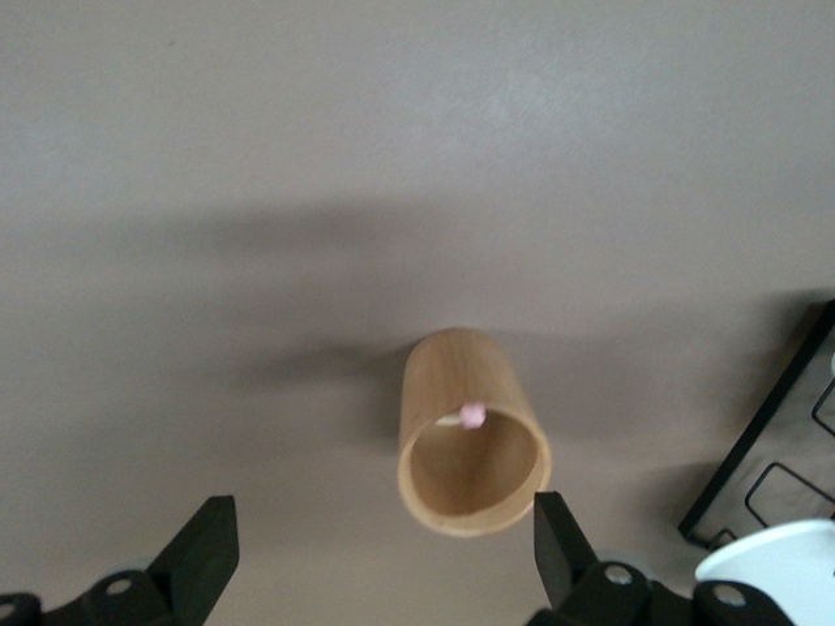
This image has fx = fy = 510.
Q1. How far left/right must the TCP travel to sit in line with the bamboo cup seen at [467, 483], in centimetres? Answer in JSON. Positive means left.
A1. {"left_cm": -4}

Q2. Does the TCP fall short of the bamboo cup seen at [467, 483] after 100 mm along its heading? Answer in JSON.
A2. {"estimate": true}

